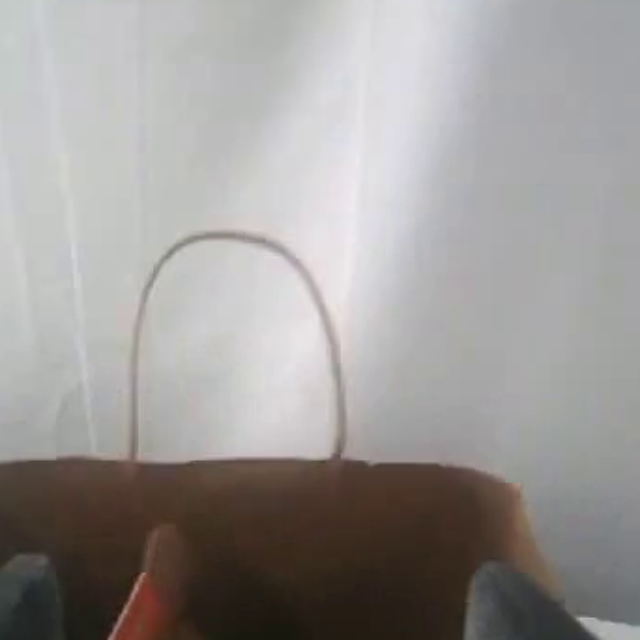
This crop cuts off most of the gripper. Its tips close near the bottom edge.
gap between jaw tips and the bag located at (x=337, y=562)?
Roughly 242 mm
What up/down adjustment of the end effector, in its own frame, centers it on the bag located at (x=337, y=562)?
Down 118 mm
